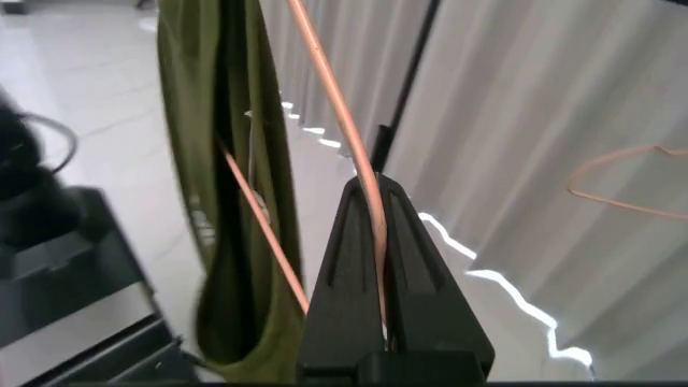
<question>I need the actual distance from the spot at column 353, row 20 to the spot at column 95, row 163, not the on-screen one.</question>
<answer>Close to 4.6 ft.</answer>
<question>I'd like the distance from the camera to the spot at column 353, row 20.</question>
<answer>About 5.5 ft.</answer>
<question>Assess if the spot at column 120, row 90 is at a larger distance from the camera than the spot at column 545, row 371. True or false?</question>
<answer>True.</answer>
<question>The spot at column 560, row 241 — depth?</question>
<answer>4.1 ft or so.</answer>
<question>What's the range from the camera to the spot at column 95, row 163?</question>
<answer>About 5.2 ft.</answer>
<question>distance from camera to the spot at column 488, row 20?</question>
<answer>Looks like 4.0 ft.</answer>
